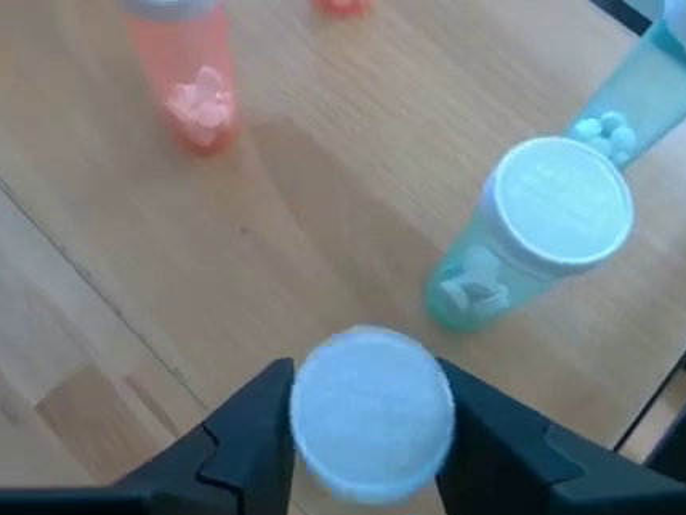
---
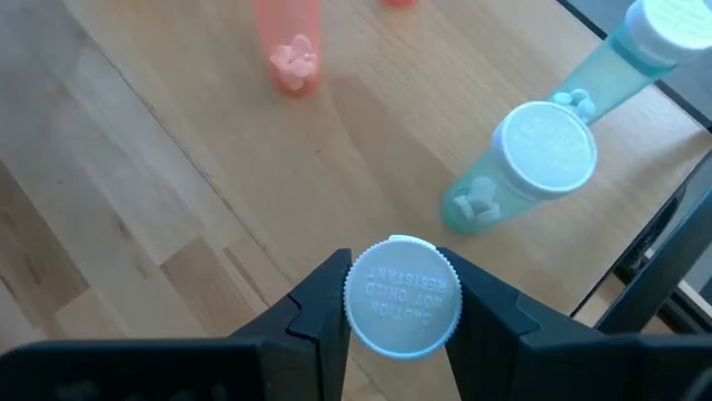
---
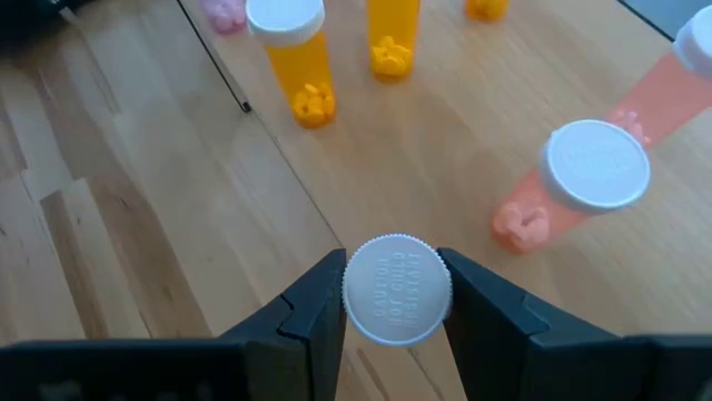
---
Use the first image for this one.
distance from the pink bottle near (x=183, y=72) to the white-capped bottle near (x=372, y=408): 0.105 meters
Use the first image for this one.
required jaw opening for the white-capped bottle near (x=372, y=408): 0.026 meters
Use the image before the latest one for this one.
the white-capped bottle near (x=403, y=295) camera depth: 0.079 meters
